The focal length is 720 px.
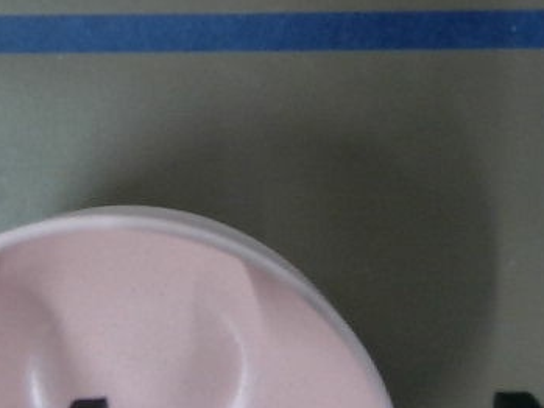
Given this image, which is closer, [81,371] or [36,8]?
[36,8]

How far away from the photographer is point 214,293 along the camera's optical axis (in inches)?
7.91

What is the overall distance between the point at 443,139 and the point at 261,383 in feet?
0.276

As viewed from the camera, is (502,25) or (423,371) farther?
(423,371)

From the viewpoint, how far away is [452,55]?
190mm

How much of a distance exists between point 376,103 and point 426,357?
0.076 meters

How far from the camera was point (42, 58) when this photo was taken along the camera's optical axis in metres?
0.189

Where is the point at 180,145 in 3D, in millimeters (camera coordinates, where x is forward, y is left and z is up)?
(196, 25, 16)

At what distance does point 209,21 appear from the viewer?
186 mm

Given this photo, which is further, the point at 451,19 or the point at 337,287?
the point at 337,287

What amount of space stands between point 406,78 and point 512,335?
0.265 feet

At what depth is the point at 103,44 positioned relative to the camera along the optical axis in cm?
18.8

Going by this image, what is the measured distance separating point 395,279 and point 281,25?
78mm

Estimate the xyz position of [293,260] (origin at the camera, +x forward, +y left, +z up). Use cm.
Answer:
(20.6, -0.6, -1.6)

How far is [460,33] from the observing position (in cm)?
18.8

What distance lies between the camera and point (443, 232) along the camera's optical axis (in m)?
0.203

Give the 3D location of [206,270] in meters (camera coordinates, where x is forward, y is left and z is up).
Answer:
(0.198, 0.018, -0.018)

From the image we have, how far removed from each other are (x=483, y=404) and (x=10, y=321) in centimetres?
13.7

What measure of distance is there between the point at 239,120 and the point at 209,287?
1.83 inches

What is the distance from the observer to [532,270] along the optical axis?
0.207 metres

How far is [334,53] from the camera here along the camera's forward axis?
19.0cm
